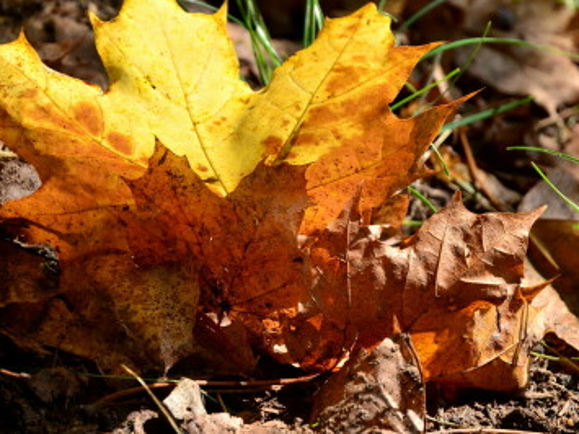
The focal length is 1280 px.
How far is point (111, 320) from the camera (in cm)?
31.6
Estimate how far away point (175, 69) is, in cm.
32.5
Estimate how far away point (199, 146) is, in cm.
32.4
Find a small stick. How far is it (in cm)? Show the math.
Location: (206, 384)
Endpoints: (92, 405), (318, 374)
Span in the image = √((318 − 92)² + (405 − 374)²) = 228 px
True span ≈ 5.7 cm
Depth = focal length × true span / span in the image = 1280 × 5.7 / 228 = 32.0 cm
